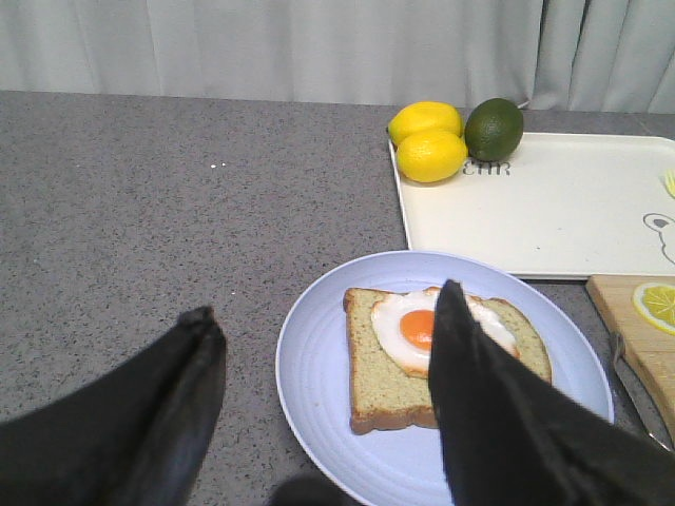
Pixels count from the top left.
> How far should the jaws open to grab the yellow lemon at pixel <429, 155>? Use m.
0.078 m
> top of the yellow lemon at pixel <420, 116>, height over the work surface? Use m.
0.063 m
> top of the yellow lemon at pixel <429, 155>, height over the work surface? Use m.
0.055 m
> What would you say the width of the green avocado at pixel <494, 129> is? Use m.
0.063 m
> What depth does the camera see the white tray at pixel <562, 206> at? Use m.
0.561 m
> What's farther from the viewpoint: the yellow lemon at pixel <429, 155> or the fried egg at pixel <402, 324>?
the yellow lemon
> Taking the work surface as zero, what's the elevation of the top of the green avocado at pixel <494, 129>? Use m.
0.066 m
